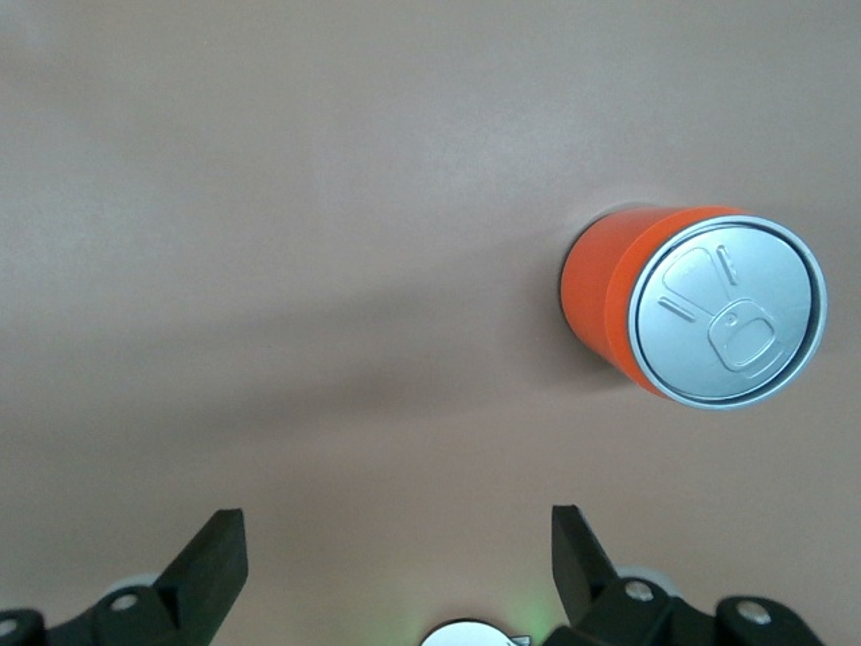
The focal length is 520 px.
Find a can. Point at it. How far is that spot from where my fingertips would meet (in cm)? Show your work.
Where the fingertips would meet: at (399, 514), depth ~ 16.4 cm
Can: at (701, 299), depth ~ 42.7 cm
Forward = object depth - fingertip depth = 42.7 - 16.4 = 26.3 cm
Right of the fingertips ~ 23.2 cm
Down from the fingertips ~ -8.1 cm
Straight-line distance = sqrt(forward**2 + right**2 + down**2) = sqrt(26.3**2 + 23.2**2 + (-8.1)**2) = 36.0 cm
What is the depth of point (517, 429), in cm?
66.4
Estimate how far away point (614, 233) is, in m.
0.514
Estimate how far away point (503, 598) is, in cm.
71.6
